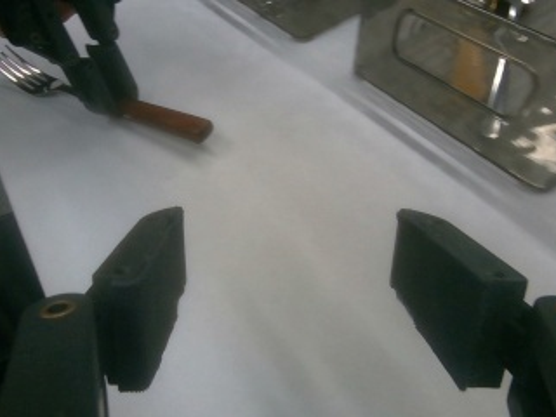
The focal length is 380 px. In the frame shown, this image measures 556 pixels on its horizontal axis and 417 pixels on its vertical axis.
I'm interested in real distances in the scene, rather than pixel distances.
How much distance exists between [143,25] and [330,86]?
18.5 cm

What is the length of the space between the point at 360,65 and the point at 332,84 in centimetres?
2.3

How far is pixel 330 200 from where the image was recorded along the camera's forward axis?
21.7 cm

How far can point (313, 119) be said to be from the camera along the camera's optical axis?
256mm

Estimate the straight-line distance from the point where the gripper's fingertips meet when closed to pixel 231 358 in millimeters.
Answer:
85

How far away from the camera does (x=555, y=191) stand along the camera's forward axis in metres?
0.217

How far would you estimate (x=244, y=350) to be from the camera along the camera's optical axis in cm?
17.0

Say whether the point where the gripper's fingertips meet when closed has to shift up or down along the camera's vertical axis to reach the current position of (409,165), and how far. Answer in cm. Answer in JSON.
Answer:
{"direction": "up", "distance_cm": 3.2}

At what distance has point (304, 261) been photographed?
19.5 cm

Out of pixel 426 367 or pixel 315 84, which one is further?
pixel 315 84

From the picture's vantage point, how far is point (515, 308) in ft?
0.228

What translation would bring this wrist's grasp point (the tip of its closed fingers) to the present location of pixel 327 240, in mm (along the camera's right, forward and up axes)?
(24, 89, -10)

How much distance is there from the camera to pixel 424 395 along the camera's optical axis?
0.522 feet

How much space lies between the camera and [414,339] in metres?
0.172

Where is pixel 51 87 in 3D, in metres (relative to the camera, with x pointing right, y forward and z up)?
(-0.175, 0.279, 0.093)

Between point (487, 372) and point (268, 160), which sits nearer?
point (487, 372)

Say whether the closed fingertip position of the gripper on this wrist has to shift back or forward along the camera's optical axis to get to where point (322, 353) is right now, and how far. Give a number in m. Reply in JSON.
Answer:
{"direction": "forward", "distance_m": 0.056}

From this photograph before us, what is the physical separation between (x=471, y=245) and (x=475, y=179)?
0.162 metres

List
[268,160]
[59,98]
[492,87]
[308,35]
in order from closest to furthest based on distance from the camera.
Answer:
[492,87], [268,160], [59,98], [308,35]

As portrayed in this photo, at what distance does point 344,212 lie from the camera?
0.694 ft

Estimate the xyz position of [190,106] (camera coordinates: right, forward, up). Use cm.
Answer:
(-6.3, 26.6, 7.3)

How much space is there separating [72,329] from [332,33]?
0.312m

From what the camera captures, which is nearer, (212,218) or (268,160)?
(212,218)

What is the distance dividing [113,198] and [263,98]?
0.407 feet

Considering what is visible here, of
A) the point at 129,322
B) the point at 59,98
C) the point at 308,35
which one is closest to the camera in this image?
the point at 129,322

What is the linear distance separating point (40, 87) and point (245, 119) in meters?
0.166

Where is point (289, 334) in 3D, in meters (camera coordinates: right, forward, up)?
(0.005, 0.174, -0.058)
